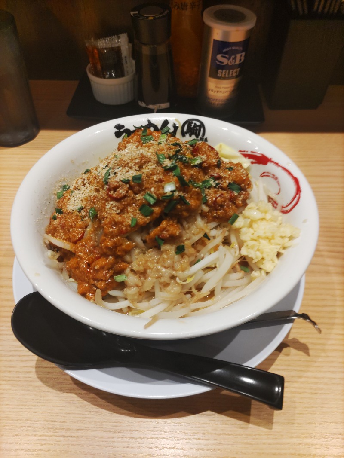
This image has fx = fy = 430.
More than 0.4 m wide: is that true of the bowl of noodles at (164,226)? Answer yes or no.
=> No.
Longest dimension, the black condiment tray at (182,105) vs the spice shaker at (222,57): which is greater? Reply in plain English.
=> The black condiment tray is bigger in reality.
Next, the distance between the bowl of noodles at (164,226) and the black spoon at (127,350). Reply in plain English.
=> Straight line: 0.083 m.
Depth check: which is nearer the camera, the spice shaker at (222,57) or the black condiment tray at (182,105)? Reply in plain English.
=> The spice shaker.
